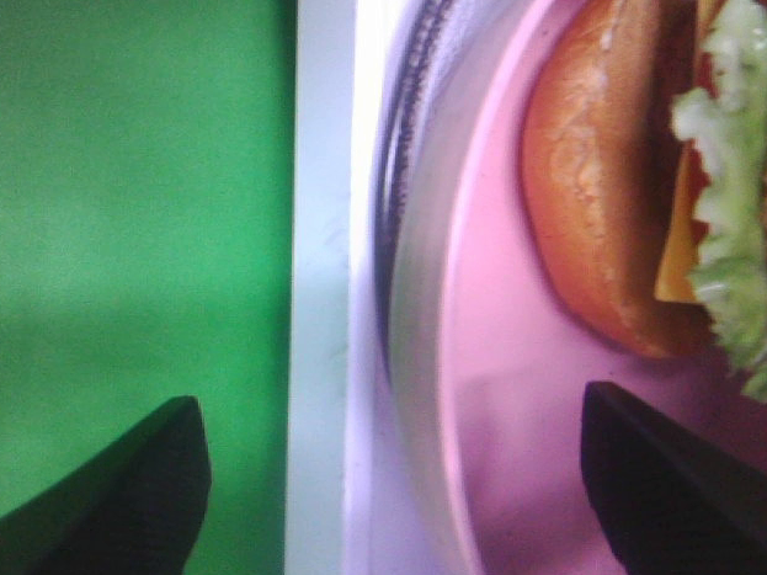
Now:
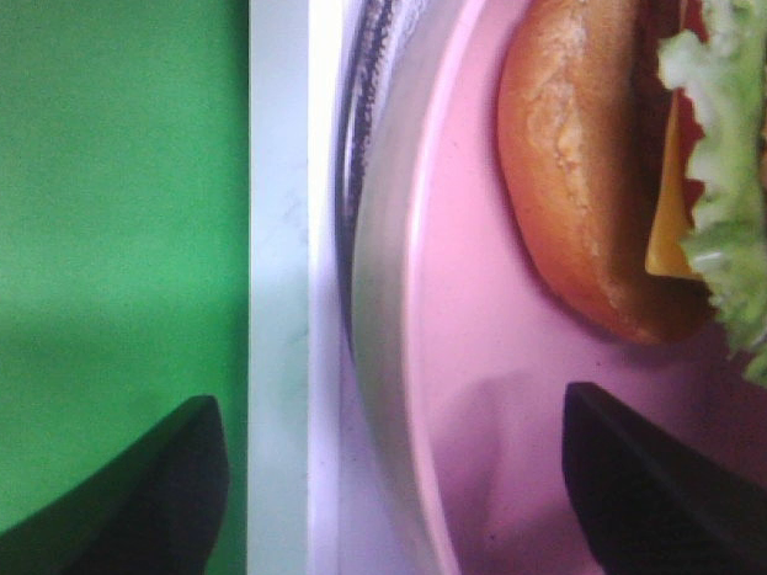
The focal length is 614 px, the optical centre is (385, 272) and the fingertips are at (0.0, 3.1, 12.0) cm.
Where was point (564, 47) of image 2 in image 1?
[586, 92]
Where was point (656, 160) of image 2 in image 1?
[668, 199]
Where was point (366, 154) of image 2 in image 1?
[405, 186]
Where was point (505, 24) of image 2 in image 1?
[534, 62]
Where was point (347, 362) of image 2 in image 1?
[382, 377]
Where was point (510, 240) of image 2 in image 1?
[532, 263]
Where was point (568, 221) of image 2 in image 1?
[585, 248]
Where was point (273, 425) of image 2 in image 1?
[313, 427]
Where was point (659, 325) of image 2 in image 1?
[669, 342]
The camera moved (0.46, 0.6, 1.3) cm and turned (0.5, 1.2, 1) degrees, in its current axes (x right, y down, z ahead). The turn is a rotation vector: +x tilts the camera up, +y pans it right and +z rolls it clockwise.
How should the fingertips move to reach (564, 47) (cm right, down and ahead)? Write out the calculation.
In image 1: (586, 92)
Lens distortion: small
With the camera's turn undone = (586, 92) rotated by (-0.5, -1.2, -1) degrees = (568, 96)
Shift in y = 96 − 47 = 49 px
Pixels from centre = 96 − 272 = -176 px
Depth = (focal length × move down − pixels from centre × move ahead) ÷ shift = (614 × 0.6 − (-176) × 1.3) ÷ 49 = (368.4 − (-228.8)) ÷ 49 = 597.2 ÷ 49 = 12.2 cm
Right of the camera = (x − centre x) × depth ÷ focal length = (564 − 385) × 12.2 ÷ 614 = 3.6 cm
Down from the camera = (y − centre y) × depth ÷ focal length = (47 − 272) × 12.2 ÷ 614 = -4.5 cm
Offset = (right, down, depth) − fingertips = (3.6, -4.5, 12.2) − (0.0, 3.1, 12.0) = (3.6, -7.6, 0.2) cm
Between the fingers? no
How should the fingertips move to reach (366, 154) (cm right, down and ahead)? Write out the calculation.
In image 1: (405, 186)
Lens distortion: small
With the camera's turn undone = (405, 186) rotated by (-0.5, -1.2, -1) degrees = (391, 191)
Shift in y = 191 − 154 = 37 px
Pixels from centre = 191 − 272 = -81 px
Depth = (focal length × move down − pixels from centre × move ahead) ÷ shift = (614 × 0.6 − (-81) × 1.3) ÷ 37 = (368.4 − (-105.3)) ÷ 37 = 473.7 ÷ 37 = 12.8 cm
Right of the camera = (x − centre x) × depth ÷ focal length = (366 − 385) × 12.8 ÷ 614 = -0.4 cm
Down from the camera = (y − centre y) × depth ÷ focal length = (154 − 272) × 12.8 ÷ 614 = -2.5 cm
Offset = (right, down, depth) − fingertips = (-0.4, -2.5, 12.8) − (0.0, 3.1, 12.0) = (-0.4, -5.6, 0.8) cm
Between the fingers? no
